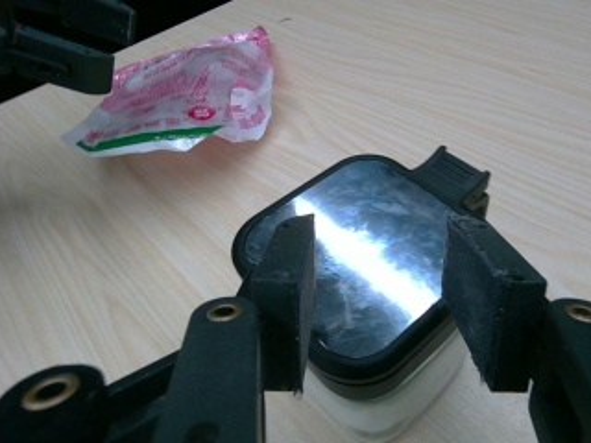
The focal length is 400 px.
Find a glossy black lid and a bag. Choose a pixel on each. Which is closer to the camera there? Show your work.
Glossy black lid: at (362, 240), depth ≈ 13.3 cm
Bag: at (187, 93), depth ≈ 32.3 cm
Comparison: 13.3 < 32.3
Closer to the camera: glossy black lid
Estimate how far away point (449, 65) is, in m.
0.36
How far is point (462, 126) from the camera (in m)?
0.30
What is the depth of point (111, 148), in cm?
24.6
